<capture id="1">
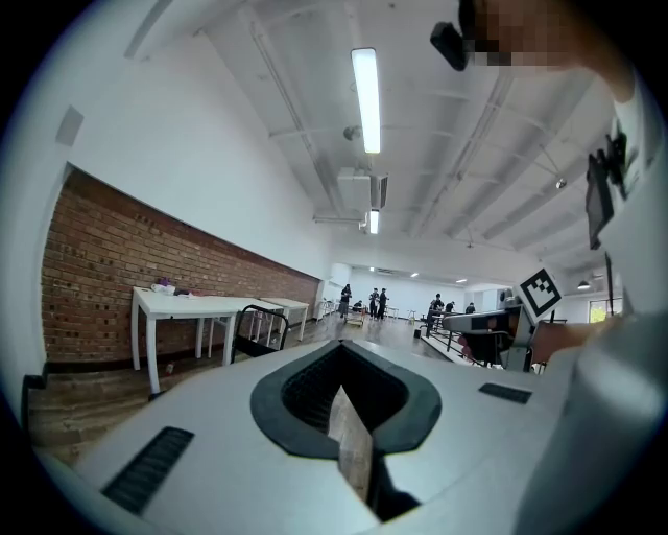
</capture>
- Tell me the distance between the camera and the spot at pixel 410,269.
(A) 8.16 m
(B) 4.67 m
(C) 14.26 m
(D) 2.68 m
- B
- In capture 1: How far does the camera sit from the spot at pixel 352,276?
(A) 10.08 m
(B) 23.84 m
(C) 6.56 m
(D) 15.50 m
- C
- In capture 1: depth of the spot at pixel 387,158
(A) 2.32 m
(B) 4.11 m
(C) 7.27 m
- A
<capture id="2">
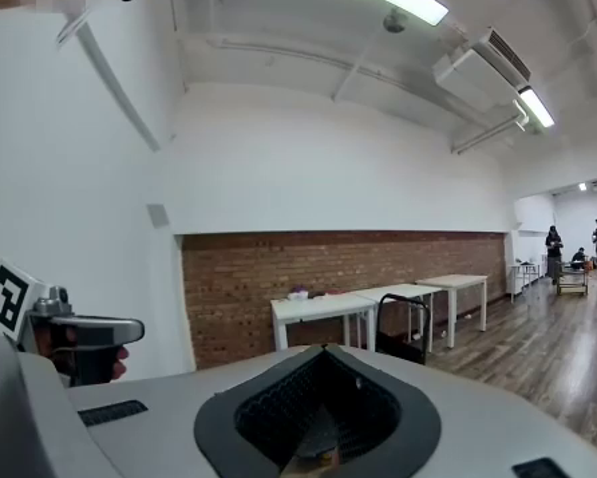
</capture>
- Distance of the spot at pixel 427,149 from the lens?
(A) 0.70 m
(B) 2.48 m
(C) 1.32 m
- B
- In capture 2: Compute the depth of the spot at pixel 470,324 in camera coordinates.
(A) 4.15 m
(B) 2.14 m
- B
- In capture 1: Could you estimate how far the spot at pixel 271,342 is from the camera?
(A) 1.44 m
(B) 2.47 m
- B
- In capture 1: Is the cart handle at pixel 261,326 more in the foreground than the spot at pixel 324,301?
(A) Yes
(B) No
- A
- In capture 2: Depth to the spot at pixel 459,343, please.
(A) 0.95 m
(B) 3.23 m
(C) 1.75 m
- C
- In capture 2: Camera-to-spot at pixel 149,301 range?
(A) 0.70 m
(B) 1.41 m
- B
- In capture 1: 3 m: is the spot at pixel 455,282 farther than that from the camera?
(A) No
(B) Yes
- B
